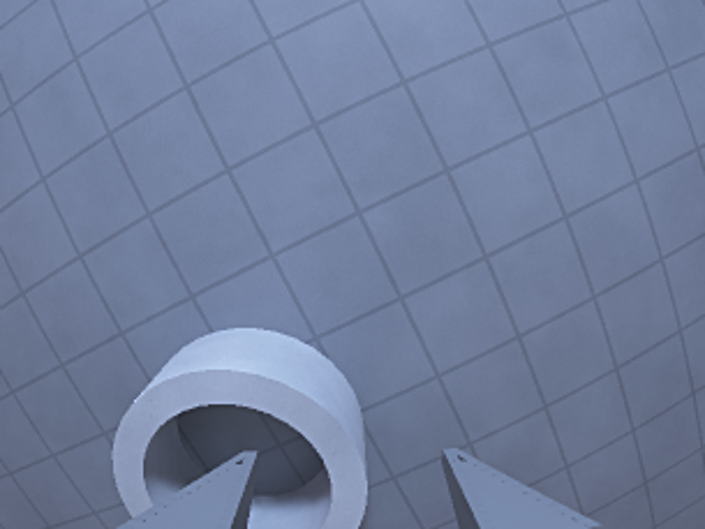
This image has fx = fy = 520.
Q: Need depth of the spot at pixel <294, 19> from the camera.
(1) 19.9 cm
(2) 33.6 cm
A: 1
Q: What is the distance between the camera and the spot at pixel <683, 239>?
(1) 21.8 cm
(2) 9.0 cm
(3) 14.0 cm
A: 1
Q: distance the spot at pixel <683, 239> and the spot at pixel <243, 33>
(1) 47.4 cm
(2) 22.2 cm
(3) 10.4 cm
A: 2
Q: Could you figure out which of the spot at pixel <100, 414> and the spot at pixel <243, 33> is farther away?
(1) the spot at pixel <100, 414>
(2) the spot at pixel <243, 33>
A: 1
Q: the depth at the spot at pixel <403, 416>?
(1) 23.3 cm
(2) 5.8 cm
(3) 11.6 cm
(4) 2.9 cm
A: 1
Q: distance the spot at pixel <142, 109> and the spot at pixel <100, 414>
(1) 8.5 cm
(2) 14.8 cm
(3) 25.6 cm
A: 2
